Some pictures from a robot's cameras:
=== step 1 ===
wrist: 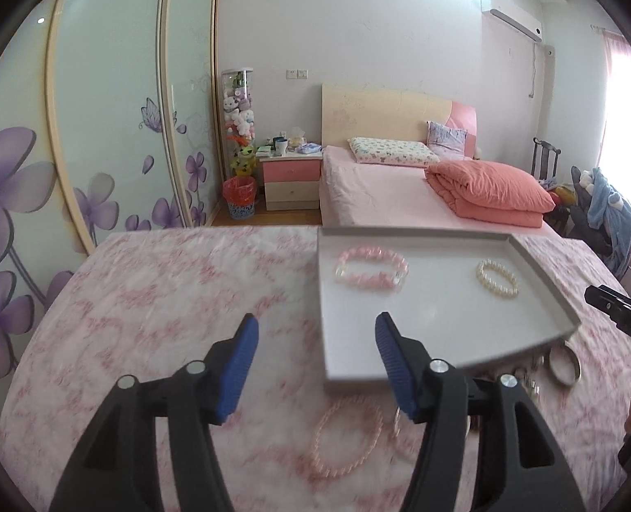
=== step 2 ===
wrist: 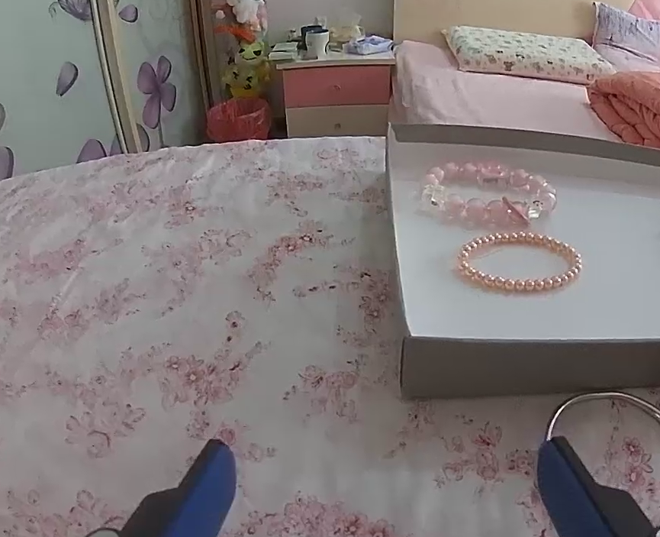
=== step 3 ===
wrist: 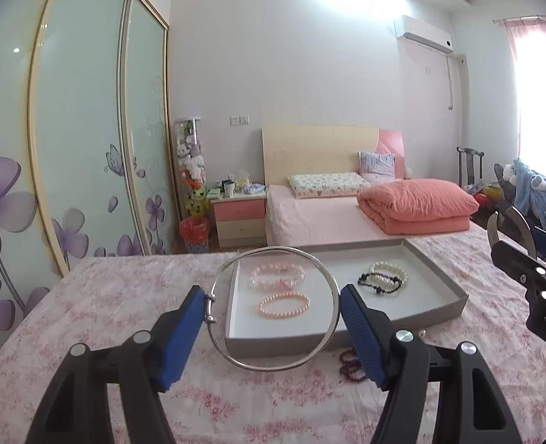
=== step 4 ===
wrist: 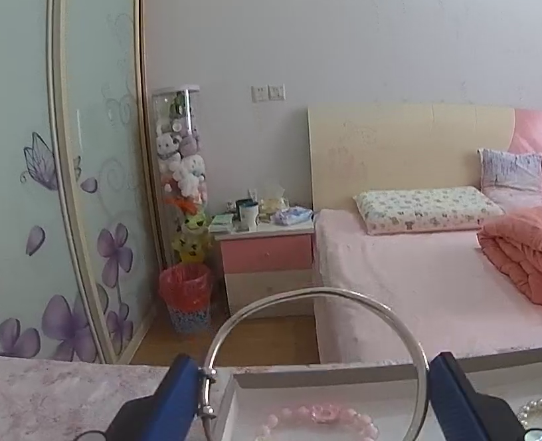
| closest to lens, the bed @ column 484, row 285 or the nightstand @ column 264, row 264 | The bed. |
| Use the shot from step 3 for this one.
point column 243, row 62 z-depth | 190.2 cm. |
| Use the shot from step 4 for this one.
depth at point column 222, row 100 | 213.5 cm. |
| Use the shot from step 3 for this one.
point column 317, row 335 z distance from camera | 22.6 cm. |
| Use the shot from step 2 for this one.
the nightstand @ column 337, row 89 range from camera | 181.2 cm. |
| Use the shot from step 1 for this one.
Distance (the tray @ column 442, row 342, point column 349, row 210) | 94.6 cm. |
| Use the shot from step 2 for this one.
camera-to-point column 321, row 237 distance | 27.0 cm. |
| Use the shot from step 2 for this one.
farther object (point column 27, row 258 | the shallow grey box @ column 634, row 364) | Point column 27, row 258. |
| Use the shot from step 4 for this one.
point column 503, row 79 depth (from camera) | 200.3 cm. |
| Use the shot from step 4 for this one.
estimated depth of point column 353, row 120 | 205.7 cm. |
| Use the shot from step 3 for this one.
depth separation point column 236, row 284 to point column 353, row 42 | 152.2 cm. |
